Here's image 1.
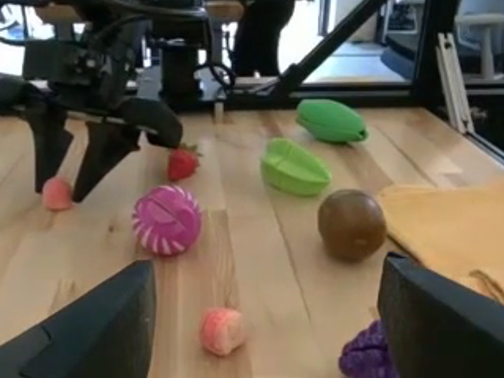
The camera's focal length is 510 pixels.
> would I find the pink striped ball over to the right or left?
left
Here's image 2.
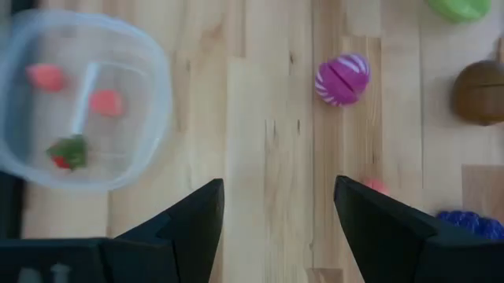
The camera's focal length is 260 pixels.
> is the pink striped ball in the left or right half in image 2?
right
